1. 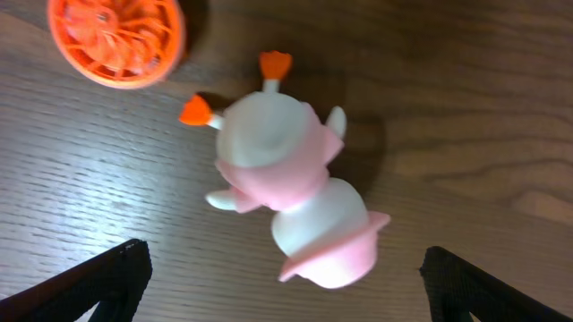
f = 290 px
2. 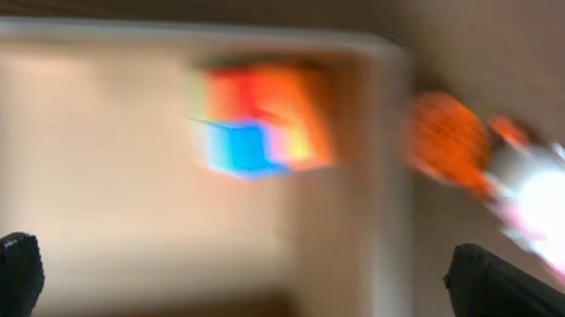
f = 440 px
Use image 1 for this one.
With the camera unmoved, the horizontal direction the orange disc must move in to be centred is right.
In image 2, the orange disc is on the right.
